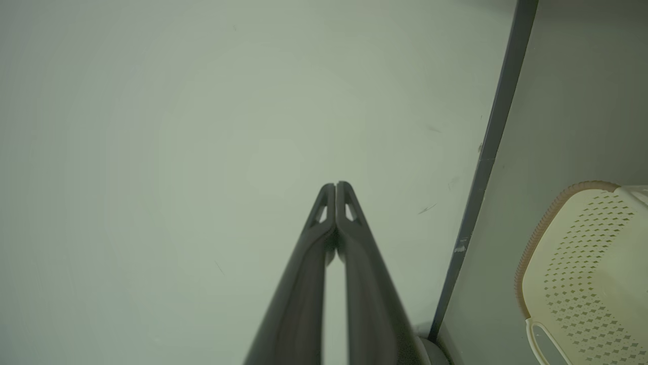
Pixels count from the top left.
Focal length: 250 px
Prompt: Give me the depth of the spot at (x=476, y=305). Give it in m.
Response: Roughly 0.816 m.

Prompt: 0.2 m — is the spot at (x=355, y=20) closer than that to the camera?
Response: No.

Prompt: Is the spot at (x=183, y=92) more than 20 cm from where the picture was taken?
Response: Yes.

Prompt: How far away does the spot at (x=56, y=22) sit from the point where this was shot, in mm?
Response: Roughly 394 mm.

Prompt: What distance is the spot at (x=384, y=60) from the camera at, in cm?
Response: Roughly 50.3 cm.

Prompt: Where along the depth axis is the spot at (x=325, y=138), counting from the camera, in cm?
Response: Roughly 58.7 cm.

